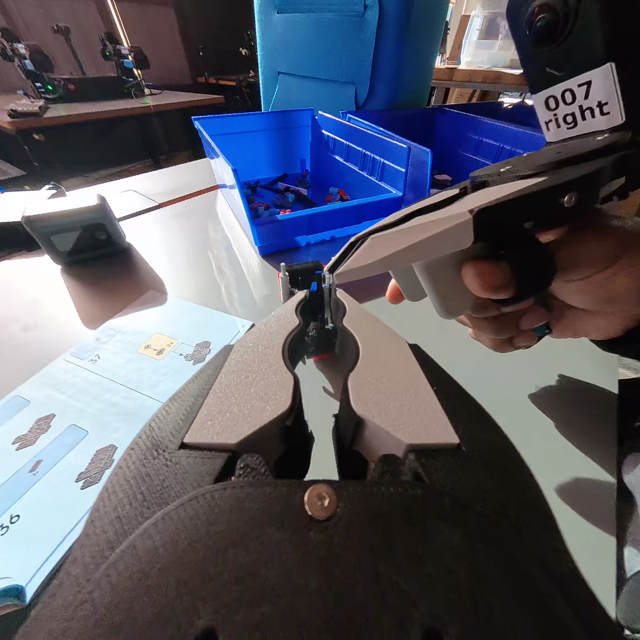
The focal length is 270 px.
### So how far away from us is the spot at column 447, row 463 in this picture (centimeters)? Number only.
6.0

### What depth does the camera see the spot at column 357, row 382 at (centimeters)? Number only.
8.0

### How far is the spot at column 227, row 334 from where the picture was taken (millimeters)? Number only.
243

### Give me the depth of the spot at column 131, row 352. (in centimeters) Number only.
22.7

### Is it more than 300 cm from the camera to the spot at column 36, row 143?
No.

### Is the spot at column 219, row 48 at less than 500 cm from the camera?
Yes.

